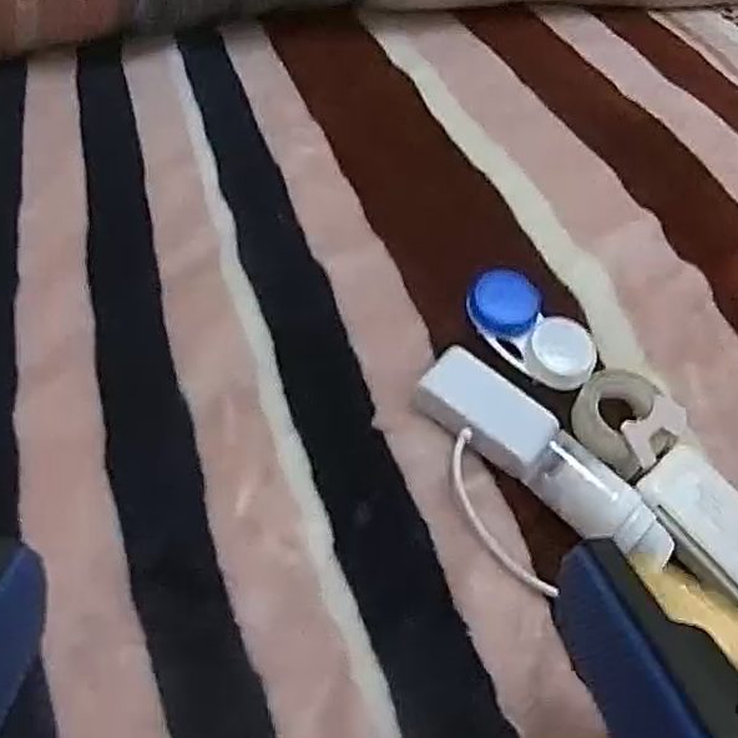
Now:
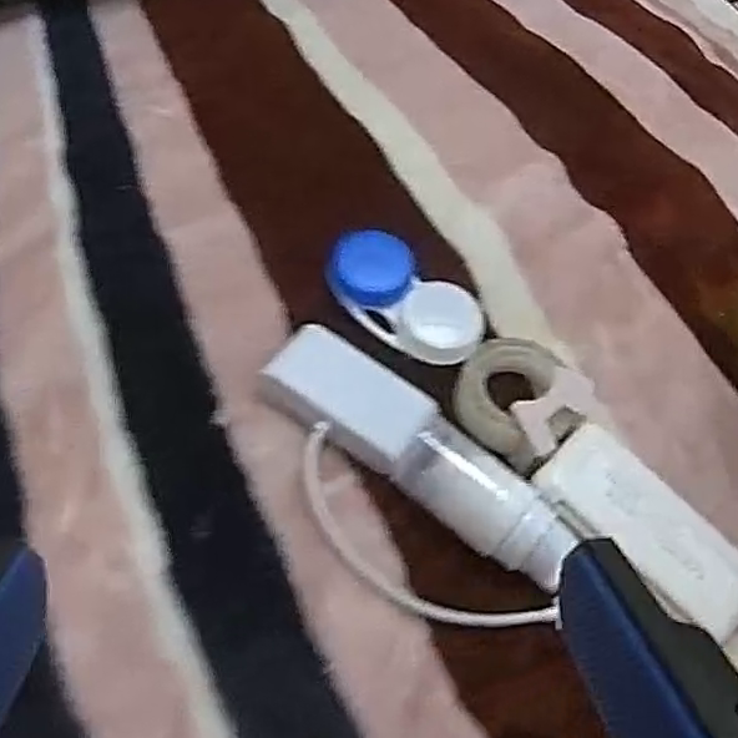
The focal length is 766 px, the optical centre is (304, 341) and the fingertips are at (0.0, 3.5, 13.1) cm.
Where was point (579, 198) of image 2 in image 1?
[673, 254]
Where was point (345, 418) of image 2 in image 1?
[485, 427]
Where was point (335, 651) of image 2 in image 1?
[475, 622]
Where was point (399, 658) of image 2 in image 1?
[526, 632]
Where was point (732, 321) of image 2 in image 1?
out of view
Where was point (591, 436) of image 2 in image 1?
[684, 455]
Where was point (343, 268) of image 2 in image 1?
[480, 302]
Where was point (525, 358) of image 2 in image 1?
[630, 387]
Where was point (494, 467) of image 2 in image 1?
[607, 474]
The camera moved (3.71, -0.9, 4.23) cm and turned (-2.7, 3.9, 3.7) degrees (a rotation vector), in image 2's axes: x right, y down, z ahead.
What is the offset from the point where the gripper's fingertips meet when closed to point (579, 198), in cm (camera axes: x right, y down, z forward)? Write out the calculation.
In image 1: (673, 254)
Lens distortion: too large to triangulate
Depth ~ 32.8 cm
Right of the camera ~ 12.5 cm
Down from the camera ~ -6.5 cm
From the fingertips = (right, down, depth) - fingertips = (12.5, -6.5, 32.8) - (0.0, 3.5, 13.1) = (12.5, -10.0, 19.7) cm
Would the fingertips close on that exact spot? no
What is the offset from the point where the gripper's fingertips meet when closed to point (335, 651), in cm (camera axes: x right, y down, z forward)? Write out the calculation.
In image 1: (475, 622)
Lens distortion: too large to triangulate
Depth ~ 20.3 cm
Right of the camera ~ 0.9 cm
Down from the camera ~ 8.7 cm
From the fingertips = (right, down, depth) - fingertips = (0.9, 8.7, 20.3) - (0.0, 3.5, 13.1) = (0.9, 5.2, 7.2) cm
Would the fingertips close on that exact spot? no
